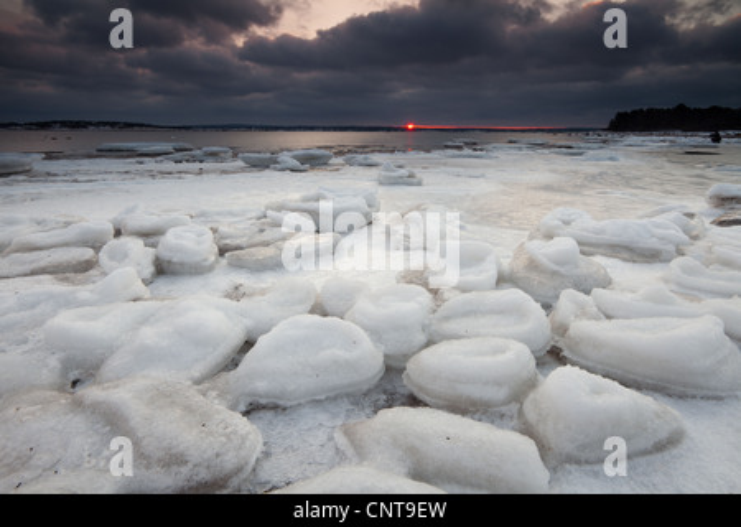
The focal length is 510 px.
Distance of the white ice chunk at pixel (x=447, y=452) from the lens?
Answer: It's about 4.7 ft away.
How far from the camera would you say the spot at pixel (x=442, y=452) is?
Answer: Roughly 4.7 ft from the viewpoint.
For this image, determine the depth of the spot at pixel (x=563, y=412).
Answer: Approximately 5.0 ft.
